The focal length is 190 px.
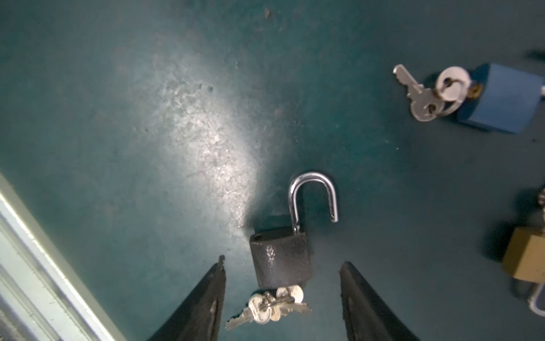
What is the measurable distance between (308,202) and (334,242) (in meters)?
0.028

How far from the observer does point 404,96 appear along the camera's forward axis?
9.6cm

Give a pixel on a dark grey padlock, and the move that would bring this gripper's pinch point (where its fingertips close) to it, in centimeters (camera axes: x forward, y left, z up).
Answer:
(280, 259), offset (1.3, 0.0, 0.1)

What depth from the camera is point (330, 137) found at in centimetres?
10.3

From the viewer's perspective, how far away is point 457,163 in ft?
0.331

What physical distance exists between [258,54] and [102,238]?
147 millimetres

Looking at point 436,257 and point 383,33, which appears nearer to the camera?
point 383,33

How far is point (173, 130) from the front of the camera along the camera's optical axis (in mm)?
108

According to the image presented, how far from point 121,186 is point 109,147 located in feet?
0.074

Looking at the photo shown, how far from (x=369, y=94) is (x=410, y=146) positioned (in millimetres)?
34

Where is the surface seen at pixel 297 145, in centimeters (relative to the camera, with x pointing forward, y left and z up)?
(10.5, -0.8, 1.0)

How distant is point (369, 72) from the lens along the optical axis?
9.5 cm

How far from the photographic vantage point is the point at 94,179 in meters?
0.117

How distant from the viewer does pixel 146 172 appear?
114mm

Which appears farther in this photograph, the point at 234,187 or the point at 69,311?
the point at 69,311

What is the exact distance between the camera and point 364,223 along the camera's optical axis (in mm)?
111

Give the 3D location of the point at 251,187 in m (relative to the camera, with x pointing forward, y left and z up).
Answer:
(0.111, 0.018, -0.012)

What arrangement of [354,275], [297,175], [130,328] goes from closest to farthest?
[354,275] < [297,175] < [130,328]
